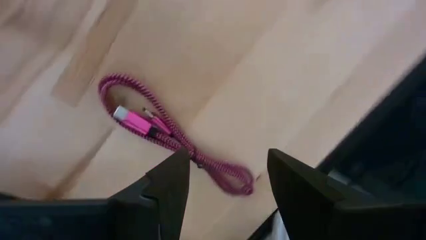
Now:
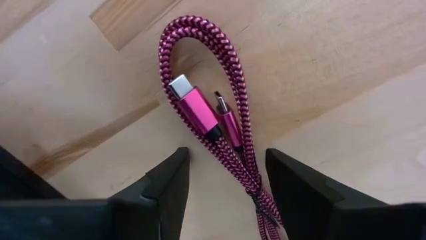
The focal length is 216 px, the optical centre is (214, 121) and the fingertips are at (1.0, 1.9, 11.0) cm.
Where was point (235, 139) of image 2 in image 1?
[166, 130]
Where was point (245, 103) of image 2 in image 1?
[160, 108]
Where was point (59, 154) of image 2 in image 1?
[61, 185]
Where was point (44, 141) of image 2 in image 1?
[48, 181]
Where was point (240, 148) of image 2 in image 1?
[172, 134]
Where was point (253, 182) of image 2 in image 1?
[187, 149]
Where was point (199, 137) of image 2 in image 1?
[144, 137]
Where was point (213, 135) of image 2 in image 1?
[152, 133]
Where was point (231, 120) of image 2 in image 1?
[158, 121]
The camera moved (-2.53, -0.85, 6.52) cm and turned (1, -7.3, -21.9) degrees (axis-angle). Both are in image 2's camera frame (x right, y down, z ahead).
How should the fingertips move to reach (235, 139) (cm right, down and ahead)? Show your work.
In image 1: (166, 130)
Lens distortion: small
Without the rotation = (166, 130) rotated by (-1, 7.3, 21.9) degrees = (193, 120)
Disparity in x = 193 - 235 = -42 px
Pixels from centre = 193 - 214 = -21 px
Depth = (focal length · move right - pixels from centre · move ahead) / disparity = (216 · (-2.53) - (-21) · 6.52) / (-42) = (-546.48 - (-136.92)) / (-42) = -409.56 / (-42) = 9.8 cm
Right of the camera = (x - centre x) · depth / focal length = (235 - 214) · 9.8 / 216 = 1.0 cm
Down from the camera = (y - centre y) · depth / focal length = (139 - 121) · 9.8 / 216 = 0.8 cm
From the fingertips = (right, down, depth) - fingertips = (1.0, 0.8, 9.8) - (1.0, 1.9, 11.0) = (0.0, -1.1, -1.2) cm
If I closed now, would that point be between the fingertips? maybe
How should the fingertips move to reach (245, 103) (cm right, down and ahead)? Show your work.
In image 1: (160, 108)
Lens distortion: small
Without the rotation = (160, 108) rotated by (-1, 7.3, 21.9) degrees = (196, 98)
Disparity in x = 196 - 245 = -49 px
Pixels from centre = 196 - 214 = -18 px
Depth = (focal length · move right - pixels from centre · move ahead) / disparity = (216 · (-2.53) - (-18) · 6.52) / (-49) = (-546.48 - (-117.36)) / (-49) = -429.12 / (-49) = 8.8 cm
Right of the camera = (x - centre x) · depth / focal length = (245 - 214) · 8.8 / 216 = 1.3 cm
Down from the camera = (y - centre y) · depth / focal length = (103 - 121) · 8.8 / 216 = -0.7 cm
From the fingertips = (right, down, depth) - fingertips = (1.3, -0.7, 8.8) - (1.0, 1.9, 11.0) = (0.3, -2.6, -2.2) cm
If I closed now, would that point be between the fingertips? no
